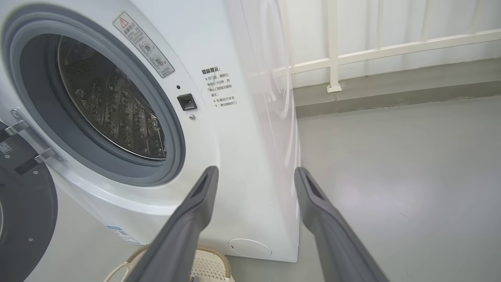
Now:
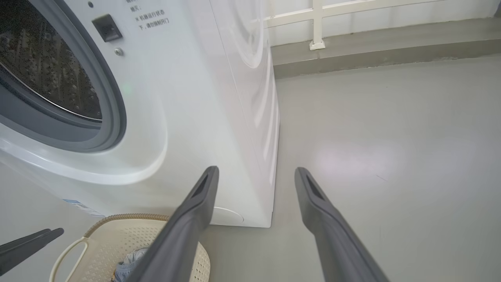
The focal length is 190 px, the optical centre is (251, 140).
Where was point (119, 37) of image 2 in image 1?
[195, 107]
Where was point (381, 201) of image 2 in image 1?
[406, 239]
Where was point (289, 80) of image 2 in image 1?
[309, 119]
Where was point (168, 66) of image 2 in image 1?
[229, 129]
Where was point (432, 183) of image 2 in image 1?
[456, 222]
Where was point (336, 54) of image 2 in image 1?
[352, 96]
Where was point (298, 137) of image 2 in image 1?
[321, 174]
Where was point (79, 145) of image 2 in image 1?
[138, 180]
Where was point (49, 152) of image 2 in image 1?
[110, 184]
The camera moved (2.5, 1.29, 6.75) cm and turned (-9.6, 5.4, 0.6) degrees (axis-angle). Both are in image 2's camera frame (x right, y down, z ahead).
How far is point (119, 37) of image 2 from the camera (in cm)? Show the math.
Match in image 1: (195, 107)
Lens distortion: too large to triangulate
Depth: about 17.5 cm
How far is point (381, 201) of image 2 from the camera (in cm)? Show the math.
Match in image 1: (406, 239)
Lens distortion: too large to triangulate
Depth: about 44.1 cm
